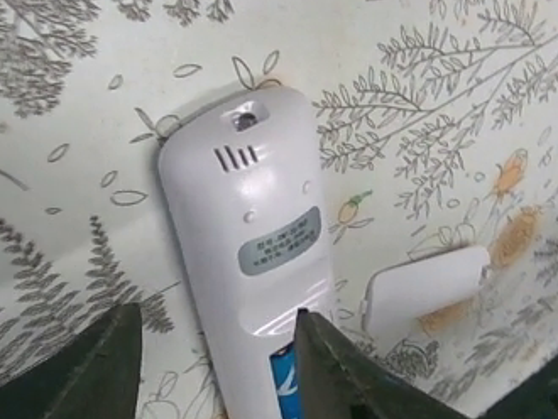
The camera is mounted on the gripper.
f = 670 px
distance from camera to the surface at x=71, y=247 (inches): 6
depth of the surface at x=171, y=164 (inches): 7
the surface at x=536, y=382 distance from viewpoint (inches): 16
